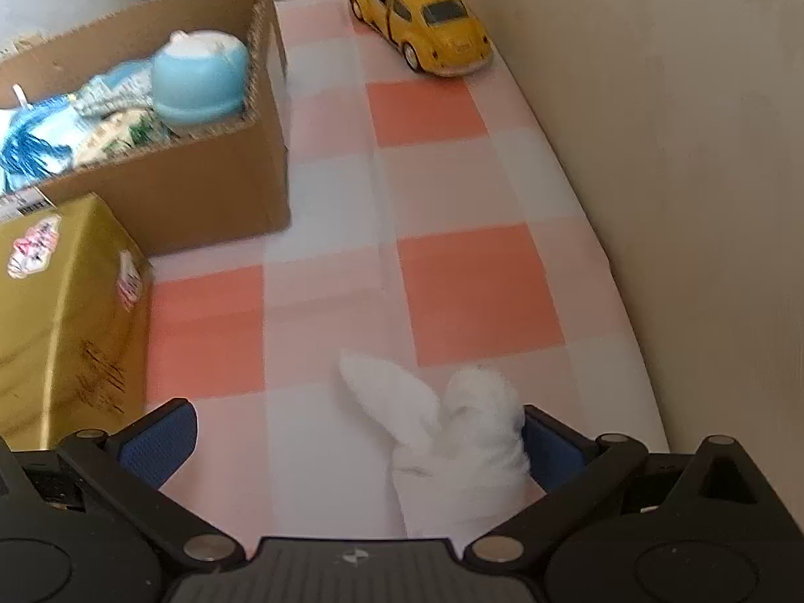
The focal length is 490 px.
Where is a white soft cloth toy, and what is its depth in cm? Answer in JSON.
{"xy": [457, 463], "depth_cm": 11.2}
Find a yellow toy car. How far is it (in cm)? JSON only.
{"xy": [413, 7], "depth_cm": 23.6}
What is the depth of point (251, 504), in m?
0.153
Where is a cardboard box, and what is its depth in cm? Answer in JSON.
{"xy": [216, 185], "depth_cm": 17.6}
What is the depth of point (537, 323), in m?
0.172
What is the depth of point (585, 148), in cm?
18.8
